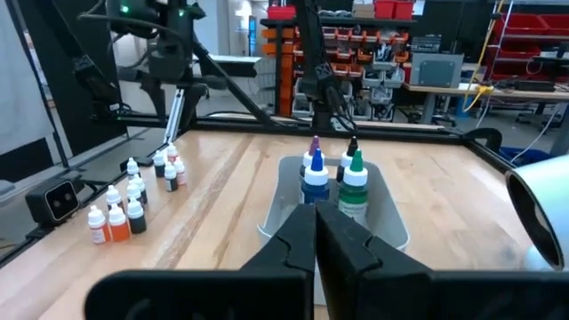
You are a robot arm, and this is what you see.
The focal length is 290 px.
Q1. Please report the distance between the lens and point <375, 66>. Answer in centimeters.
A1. 210.5 cm

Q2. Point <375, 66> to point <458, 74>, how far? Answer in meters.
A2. 0.599 m

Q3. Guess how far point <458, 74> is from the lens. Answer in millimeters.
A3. 2086 mm

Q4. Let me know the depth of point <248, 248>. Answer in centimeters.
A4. 35.5 cm

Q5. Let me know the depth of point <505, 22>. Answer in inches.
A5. 131.4 in

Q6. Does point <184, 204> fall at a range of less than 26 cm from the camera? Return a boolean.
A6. false

